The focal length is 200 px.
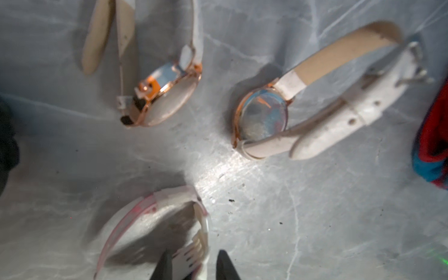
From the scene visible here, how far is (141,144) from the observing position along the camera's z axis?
0.312ft

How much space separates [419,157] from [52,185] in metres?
0.239

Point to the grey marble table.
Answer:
(319, 220)

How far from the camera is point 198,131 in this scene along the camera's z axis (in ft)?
0.343

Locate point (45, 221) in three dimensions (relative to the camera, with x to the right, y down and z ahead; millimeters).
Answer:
(-88, 38, 87)

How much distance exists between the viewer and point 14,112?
7.2 centimetres

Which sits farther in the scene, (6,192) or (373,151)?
(373,151)

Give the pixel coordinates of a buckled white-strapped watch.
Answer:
(261, 117)

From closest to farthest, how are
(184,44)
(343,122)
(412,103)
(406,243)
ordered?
(343,122), (184,44), (412,103), (406,243)

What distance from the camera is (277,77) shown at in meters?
0.104

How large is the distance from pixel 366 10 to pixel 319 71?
0.054 meters

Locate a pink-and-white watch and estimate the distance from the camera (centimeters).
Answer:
[172, 195], 9.9 centimeters

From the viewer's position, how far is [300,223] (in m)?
0.153

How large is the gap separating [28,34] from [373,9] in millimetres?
165

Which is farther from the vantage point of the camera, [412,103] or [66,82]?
[412,103]

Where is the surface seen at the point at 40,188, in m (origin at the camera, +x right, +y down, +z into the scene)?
(-0.086, 0.021, 0.082)

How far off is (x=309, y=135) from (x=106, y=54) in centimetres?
8.4

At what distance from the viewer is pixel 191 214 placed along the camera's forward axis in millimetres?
117

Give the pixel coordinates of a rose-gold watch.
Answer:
[163, 95]

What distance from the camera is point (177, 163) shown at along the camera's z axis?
10.5 centimetres

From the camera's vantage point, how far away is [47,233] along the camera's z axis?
0.291 feet
